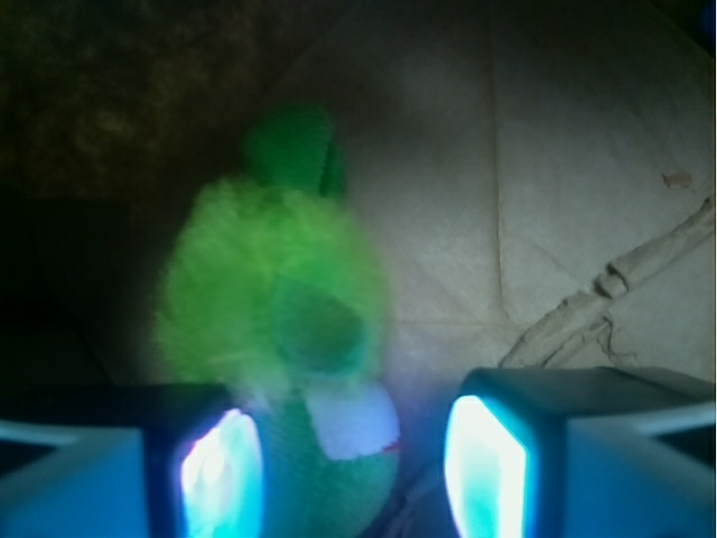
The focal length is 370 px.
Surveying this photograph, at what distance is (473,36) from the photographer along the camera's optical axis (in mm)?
86

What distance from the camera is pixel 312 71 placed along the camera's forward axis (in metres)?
0.090

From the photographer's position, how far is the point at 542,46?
8.3 centimetres

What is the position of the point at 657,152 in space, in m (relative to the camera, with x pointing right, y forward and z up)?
(0.072, 0.078, 0.028)

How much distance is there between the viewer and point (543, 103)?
0.082 metres

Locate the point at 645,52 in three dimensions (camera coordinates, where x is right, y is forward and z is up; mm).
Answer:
(74, 80, 54)

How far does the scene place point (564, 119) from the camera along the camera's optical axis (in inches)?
3.20

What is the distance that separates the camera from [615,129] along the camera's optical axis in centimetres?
8.0

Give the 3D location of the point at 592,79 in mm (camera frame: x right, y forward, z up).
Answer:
(59, 81, 46)

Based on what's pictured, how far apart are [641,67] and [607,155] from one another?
1.00 inches

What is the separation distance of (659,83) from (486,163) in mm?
48

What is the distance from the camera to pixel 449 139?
84mm

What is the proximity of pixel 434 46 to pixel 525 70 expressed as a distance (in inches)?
0.88

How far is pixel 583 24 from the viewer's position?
0.082 metres

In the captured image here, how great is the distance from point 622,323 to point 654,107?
0.170ft

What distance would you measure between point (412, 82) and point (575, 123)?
0.127 feet

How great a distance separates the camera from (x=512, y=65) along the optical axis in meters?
0.084

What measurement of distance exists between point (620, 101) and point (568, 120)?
14mm
